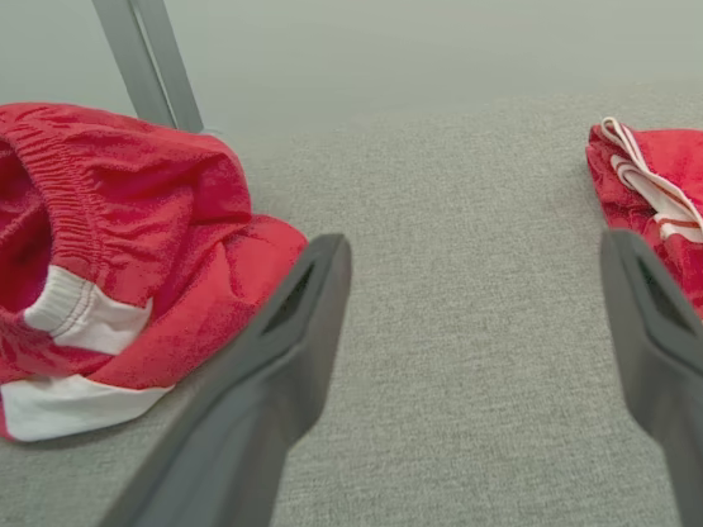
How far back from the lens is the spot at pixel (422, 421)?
About 233 mm
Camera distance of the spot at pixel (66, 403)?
About 243 mm
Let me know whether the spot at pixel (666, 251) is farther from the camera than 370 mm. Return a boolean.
False
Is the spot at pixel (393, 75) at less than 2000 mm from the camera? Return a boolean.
True
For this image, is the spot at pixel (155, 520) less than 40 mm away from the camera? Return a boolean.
False
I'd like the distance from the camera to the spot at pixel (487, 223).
About 319 mm
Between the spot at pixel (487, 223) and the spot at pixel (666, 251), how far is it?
About 97 mm
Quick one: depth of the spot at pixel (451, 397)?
About 238 mm
